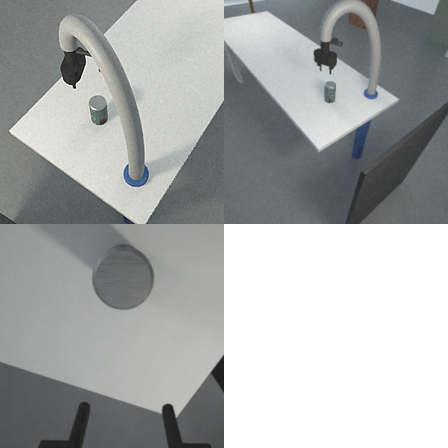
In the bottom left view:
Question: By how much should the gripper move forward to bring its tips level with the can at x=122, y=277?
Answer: ~0.113 m

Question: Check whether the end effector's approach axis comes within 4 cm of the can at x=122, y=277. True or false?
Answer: false

